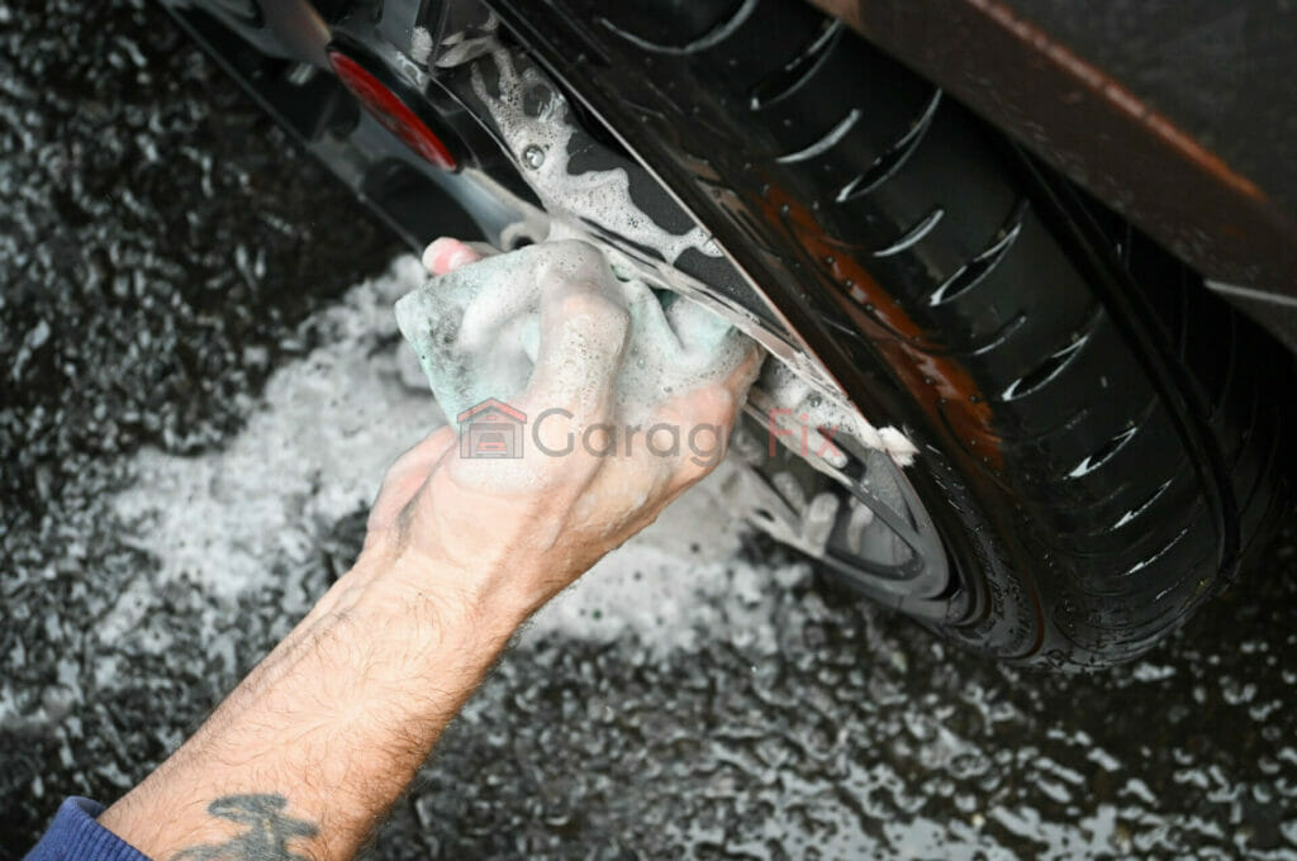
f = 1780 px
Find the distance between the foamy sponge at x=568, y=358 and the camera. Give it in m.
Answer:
0.616 m
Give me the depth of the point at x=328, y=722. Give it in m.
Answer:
0.626 m
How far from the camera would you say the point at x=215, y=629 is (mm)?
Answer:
842 mm
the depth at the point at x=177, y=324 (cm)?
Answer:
86.4 cm
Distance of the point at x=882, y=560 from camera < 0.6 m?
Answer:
No
